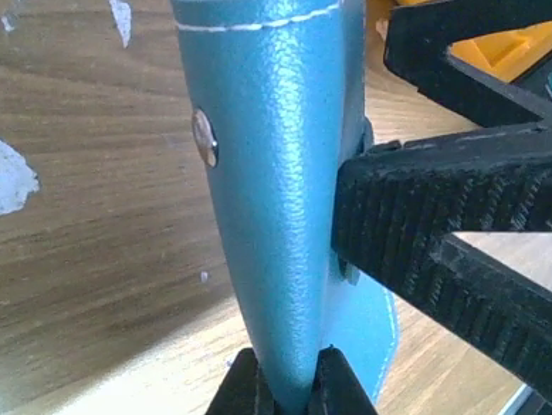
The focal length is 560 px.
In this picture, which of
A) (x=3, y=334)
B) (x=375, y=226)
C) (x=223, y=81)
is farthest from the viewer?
(x=3, y=334)

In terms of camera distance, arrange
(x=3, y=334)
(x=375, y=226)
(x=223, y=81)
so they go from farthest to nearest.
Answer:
(x=3, y=334) > (x=375, y=226) > (x=223, y=81)

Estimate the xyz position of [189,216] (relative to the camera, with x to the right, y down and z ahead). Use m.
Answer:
(-0.025, 0.003, 0.163)

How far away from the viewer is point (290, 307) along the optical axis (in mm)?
67

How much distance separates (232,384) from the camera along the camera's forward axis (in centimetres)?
8.0

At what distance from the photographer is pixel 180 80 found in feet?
0.532

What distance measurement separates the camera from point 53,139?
0.134 meters

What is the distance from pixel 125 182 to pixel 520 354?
4.17 inches

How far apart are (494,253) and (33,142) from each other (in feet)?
0.870

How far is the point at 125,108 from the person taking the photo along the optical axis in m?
0.149

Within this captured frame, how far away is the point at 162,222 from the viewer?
156 mm

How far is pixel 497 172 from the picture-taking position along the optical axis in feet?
0.209

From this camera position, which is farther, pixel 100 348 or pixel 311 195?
pixel 100 348

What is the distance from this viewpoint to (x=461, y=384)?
0.282 metres

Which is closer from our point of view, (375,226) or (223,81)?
(223,81)

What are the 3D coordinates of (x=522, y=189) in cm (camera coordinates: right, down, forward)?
(2.8, -0.2, 6.3)

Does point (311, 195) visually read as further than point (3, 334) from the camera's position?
No

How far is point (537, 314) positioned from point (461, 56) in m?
0.182

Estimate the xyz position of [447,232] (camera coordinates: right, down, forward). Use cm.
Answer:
(2.2, 0.3, 7.1)

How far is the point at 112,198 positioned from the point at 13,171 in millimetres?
26

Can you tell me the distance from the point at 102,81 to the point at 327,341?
93mm

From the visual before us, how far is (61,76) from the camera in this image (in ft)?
0.447
